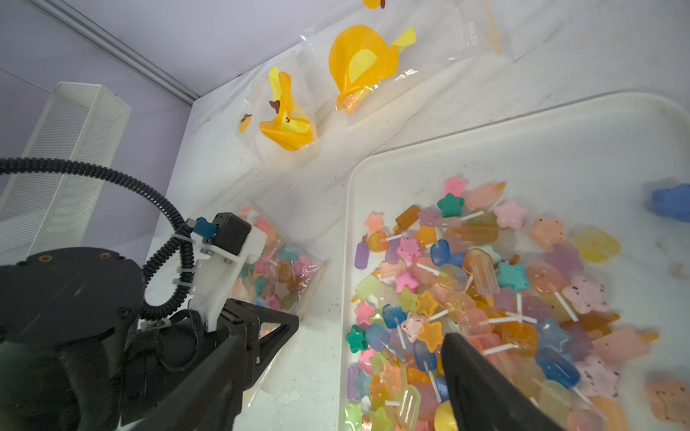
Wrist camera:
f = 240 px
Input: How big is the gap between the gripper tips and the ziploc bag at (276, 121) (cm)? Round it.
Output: 33 cm.
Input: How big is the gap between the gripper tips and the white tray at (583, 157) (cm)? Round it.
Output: 24 cm.
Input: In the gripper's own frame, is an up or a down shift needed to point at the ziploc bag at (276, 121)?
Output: Up.
